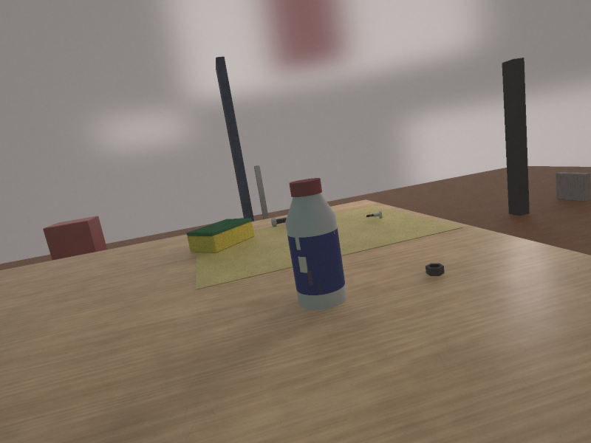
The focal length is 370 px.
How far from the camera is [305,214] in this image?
335mm

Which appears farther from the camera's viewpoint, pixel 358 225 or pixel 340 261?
pixel 358 225

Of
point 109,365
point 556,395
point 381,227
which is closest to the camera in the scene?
point 556,395

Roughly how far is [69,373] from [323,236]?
24.3cm

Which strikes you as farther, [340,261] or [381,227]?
[381,227]

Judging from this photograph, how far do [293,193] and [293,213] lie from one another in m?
0.019

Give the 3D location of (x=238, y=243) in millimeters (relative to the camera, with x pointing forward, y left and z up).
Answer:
(668, 103, -40)

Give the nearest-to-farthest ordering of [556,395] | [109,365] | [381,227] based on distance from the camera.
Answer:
[556,395] → [109,365] → [381,227]

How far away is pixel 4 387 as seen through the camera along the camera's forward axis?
0.300 m

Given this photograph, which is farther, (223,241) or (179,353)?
(223,241)

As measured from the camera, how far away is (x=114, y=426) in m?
0.231

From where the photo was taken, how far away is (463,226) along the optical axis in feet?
1.809

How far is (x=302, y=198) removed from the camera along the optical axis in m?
0.339

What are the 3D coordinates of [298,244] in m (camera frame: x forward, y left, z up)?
(0.341, -0.002, -0.021)

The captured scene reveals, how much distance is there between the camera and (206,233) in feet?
2.035

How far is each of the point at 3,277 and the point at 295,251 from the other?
0.671 metres

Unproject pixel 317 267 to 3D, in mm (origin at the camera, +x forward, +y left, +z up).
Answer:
(340, -20, -43)

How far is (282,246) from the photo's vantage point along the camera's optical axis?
0.599 meters

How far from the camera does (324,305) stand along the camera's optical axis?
1.139 feet

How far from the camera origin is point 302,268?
345 mm

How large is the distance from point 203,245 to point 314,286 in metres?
0.338

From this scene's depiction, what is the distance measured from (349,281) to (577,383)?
8.87 inches

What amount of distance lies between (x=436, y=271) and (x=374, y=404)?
204 mm
